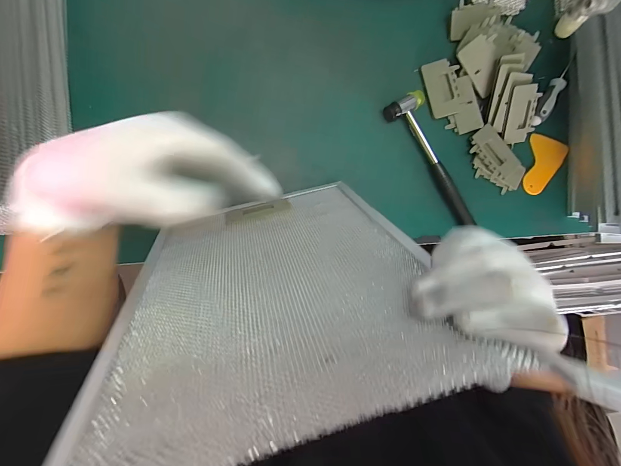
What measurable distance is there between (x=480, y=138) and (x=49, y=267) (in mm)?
559

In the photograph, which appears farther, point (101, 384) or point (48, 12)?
point (48, 12)

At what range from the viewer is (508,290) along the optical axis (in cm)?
17.4

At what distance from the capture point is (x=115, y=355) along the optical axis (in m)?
0.209

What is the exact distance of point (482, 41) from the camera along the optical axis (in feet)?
1.503

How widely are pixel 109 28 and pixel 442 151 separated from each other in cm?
51.9

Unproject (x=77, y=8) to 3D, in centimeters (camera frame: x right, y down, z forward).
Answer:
(-31.6, -30.5, 41.9)

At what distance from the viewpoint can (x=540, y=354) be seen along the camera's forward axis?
16.5 centimetres

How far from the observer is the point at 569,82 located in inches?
19.92

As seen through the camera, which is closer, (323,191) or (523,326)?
(523,326)

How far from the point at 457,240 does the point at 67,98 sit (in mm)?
503

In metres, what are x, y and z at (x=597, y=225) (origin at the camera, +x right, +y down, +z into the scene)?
(0.415, -0.012, 0.446)

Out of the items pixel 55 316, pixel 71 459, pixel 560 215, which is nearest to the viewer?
pixel 71 459

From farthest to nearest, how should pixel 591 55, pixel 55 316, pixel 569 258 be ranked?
pixel 569 258
pixel 591 55
pixel 55 316

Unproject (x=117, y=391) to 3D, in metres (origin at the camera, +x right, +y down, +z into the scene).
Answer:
(-0.119, 0.098, 0.190)

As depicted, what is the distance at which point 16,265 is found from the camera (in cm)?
24.3

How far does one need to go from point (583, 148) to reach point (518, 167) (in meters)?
0.095

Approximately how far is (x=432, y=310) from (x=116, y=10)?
1.804ft

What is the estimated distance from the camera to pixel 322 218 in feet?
1.228

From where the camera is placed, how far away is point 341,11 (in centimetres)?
48.6

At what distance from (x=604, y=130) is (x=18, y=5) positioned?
2.441ft

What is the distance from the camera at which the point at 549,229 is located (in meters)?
0.518

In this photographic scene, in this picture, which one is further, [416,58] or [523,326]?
[416,58]
